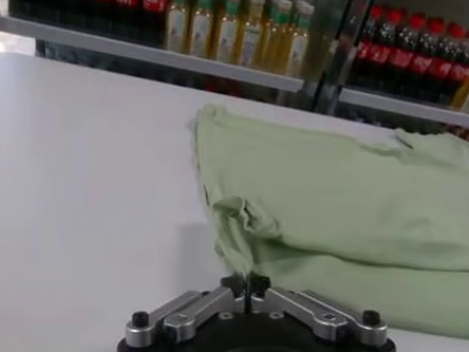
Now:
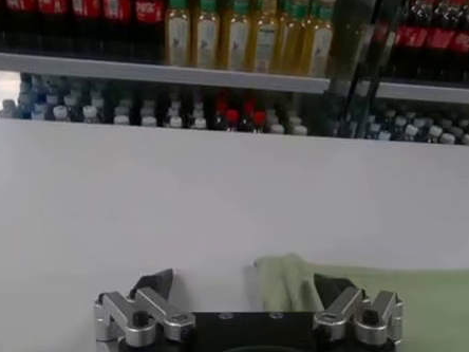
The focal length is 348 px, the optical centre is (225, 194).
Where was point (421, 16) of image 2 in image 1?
[385, 36]
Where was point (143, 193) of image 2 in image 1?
[119, 108]
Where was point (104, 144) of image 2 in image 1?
[97, 79]
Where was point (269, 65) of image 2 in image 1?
[252, 61]
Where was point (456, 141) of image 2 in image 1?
hidden
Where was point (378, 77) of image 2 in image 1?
[344, 84]
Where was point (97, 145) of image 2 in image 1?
[92, 79]
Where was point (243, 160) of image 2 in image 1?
[198, 104]
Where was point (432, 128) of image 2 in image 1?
hidden
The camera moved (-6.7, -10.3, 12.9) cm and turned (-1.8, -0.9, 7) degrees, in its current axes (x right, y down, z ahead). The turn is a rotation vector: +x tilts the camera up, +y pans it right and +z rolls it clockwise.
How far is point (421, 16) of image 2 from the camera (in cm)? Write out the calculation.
Match in image 1: (385, 36)
Lens distortion: small
With the camera's turn undone = (385, 36) rotated by (1.8, 0.9, -7) degrees = (373, 2)
Parallax in x = 373 − 421 = -48 px
Pixels from centre = 373 − 225 = 148 px
Depth = (focal length × move right − pixels from centre × move ahead) / parallax = (348 × (-6.7) − 148 × 12.9) / (-48) = (-2331.6 − 1909.2) / (-48) = -4240.8 / (-48) = 88.4 cm
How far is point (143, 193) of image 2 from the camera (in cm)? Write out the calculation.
Match in image 1: (119, 108)
Lens distortion: small
With the camera's turn undone = (119, 108) rotated by (1.8, 0.9, -7) degrees = (114, 110)
Parallax in y = 110 − 193 = -83 px
Pixels from centre = 110 − 194 = -84 px
Depth = (focal length × move down − pixels from centre × move ahead) / parallax = (348 × (-10.3) − (-84) × 12.9) / (-83) = (-3584.4 − (-1083.6)) / (-83) = -2500.8 / (-83) = 30.1 cm
